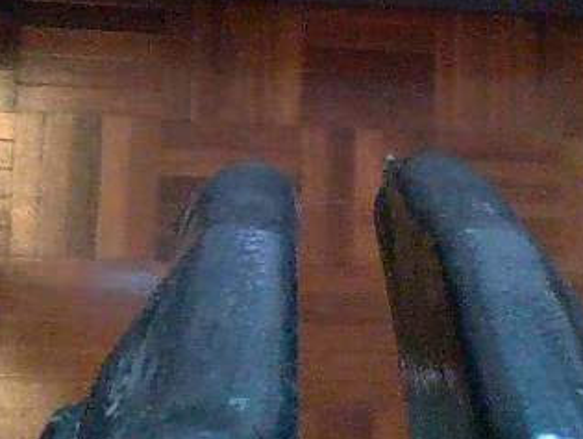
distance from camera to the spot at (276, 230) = 0.077 meters
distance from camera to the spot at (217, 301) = 0.064 meters
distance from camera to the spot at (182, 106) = 0.685 meters
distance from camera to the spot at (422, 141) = 0.716 meters
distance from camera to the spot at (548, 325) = 0.063 meters
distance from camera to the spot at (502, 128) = 0.728 meters
